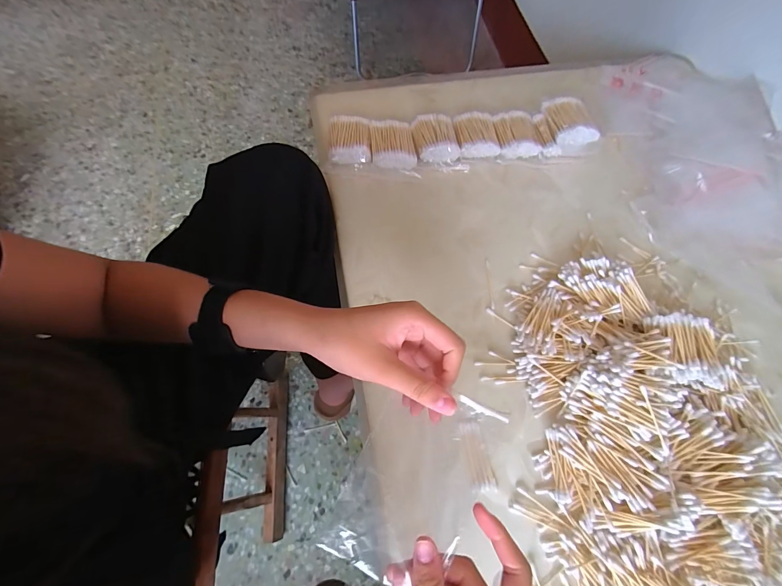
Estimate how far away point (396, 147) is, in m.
0.490
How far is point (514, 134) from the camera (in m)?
0.505
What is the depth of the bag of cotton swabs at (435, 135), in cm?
50.9
